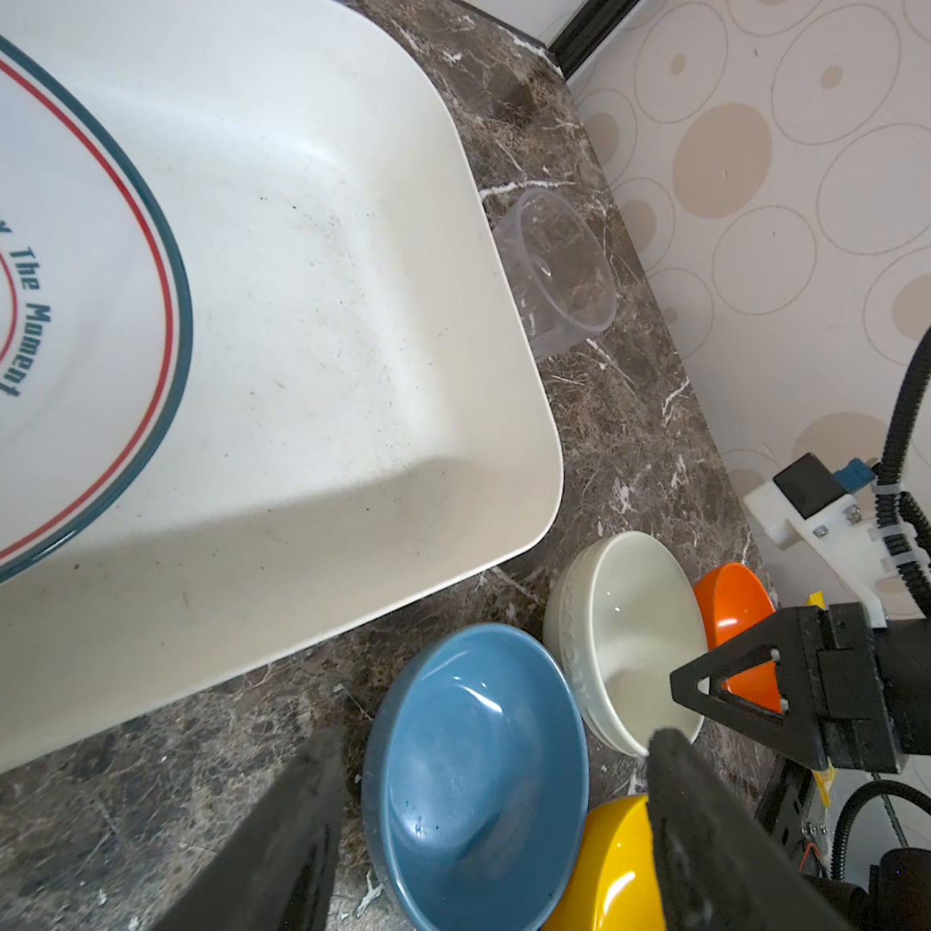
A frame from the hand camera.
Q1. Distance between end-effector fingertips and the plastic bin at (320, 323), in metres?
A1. I'd put it at 0.237 m.

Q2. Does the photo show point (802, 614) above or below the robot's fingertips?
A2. Point (802, 614) appears above the robot's fingertips in the photo.

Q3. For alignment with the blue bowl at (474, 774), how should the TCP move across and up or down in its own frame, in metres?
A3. In gripper coordinates, pointing the fingers straight at the blue bowl at (474, 774) calls for a shift of 0.007 m to the left and 0.152 m down.

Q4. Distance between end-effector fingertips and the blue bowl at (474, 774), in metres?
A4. I'd put it at 0.184 m.

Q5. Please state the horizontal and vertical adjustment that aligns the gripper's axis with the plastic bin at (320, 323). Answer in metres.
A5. Move 0.088 m to the left and 0.027 m up.

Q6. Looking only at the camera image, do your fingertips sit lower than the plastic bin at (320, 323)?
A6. Yes.

